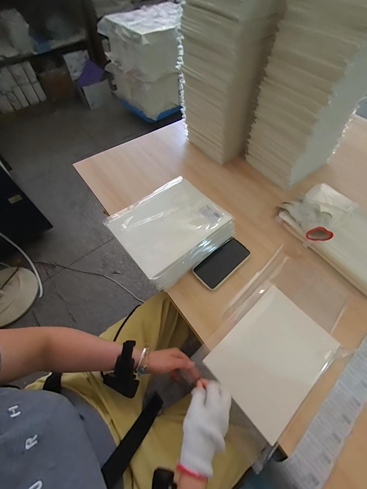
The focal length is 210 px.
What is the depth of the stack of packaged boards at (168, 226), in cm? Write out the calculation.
Endpoints: (133, 260), (210, 199)
Actual size: about 26.7 cm
Size in the image = sqrt((210 - 133)^2 + (260 - 199)^2) = 98 px
Distance from the camera = focal length * actual size / size in the image = 210 * 26.7 / 98 = 57.2 cm
